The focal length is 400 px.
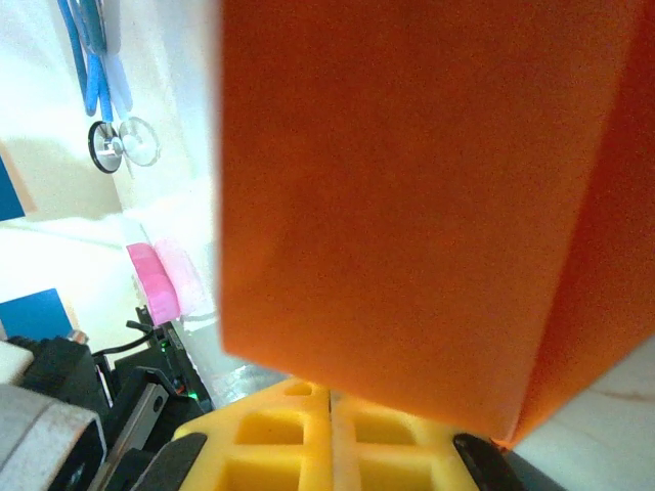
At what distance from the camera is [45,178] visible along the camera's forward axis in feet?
1.91

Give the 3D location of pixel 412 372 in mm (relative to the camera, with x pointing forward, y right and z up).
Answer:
(61, 13, -19)

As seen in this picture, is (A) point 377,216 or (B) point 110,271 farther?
(B) point 110,271

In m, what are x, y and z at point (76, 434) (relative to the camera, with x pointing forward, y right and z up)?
(0.084, -0.053, -0.040)

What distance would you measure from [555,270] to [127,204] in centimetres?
52.7

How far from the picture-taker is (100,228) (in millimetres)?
647

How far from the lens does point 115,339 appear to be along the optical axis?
0.72m

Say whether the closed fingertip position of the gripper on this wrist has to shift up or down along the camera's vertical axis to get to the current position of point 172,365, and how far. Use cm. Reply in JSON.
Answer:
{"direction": "down", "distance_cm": 9.5}

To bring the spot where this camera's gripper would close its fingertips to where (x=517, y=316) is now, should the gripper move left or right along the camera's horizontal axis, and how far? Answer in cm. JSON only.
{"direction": "right", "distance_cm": 2.4}

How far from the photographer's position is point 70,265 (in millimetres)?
638

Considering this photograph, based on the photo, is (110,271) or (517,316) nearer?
(517,316)

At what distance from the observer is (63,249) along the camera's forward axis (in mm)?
626

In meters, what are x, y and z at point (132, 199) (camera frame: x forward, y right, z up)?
(0.433, -0.209, 0.049)

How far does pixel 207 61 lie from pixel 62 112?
1.900 feet

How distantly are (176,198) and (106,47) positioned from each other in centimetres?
14.9

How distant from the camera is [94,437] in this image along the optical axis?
0.310 feet

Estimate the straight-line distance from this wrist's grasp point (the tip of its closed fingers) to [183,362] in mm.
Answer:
367

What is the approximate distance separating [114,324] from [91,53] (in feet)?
1.78

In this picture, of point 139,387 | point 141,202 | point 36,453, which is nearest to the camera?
point 36,453

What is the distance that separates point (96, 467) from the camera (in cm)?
10.9

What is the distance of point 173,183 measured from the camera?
0.719 ft

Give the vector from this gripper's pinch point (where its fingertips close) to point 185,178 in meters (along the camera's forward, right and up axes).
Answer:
(0.098, -0.068, 0.066)

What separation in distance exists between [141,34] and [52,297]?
0.60 meters

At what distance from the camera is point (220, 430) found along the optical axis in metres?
0.07

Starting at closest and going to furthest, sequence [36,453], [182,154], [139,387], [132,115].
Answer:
[36,453] < [139,387] < [182,154] < [132,115]

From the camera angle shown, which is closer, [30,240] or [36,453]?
[36,453]

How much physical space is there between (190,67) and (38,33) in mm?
562
